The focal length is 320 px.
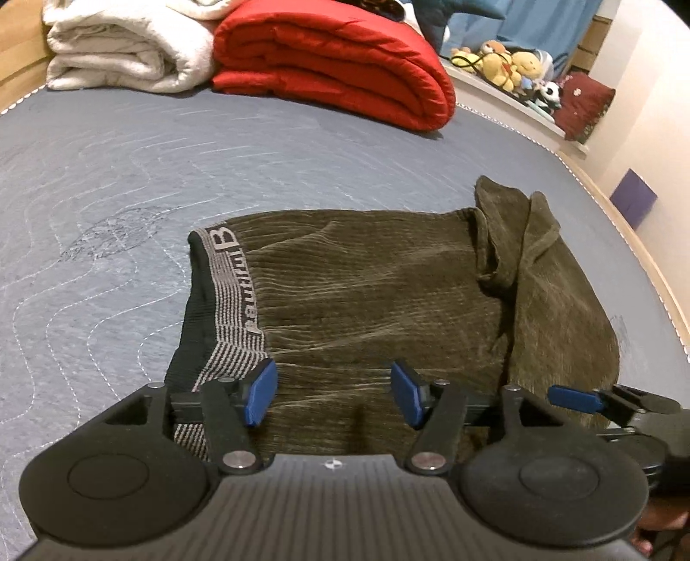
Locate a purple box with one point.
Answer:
(634, 198)

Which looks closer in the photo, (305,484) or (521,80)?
(305,484)

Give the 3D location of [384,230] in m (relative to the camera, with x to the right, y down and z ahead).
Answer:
(0.063, -0.075, 0.408)

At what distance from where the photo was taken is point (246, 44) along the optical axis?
0.560 m

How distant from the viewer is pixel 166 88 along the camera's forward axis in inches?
22.41

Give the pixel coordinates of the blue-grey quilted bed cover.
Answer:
(129, 172)

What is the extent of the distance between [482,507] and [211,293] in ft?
0.846

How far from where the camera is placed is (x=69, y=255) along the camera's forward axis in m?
0.262

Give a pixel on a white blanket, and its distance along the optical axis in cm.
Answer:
(125,52), 49.1 cm

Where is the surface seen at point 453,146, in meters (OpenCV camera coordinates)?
(0.324, -0.387, 0.772)

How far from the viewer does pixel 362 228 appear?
0.395 metres

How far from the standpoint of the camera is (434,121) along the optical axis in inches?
27.98

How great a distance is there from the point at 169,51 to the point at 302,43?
0.303 meters

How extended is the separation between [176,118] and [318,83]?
0.346m

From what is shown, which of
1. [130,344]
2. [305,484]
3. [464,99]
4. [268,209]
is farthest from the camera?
[464,99]

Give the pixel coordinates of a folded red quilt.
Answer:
(336,64)

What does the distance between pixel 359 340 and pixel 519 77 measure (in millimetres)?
1678

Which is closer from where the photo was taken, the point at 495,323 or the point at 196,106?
the point at 495,323

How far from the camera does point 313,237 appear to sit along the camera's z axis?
1.125ft

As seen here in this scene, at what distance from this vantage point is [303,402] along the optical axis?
0.225 metres

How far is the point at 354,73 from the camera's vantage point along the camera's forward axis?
2.055ft
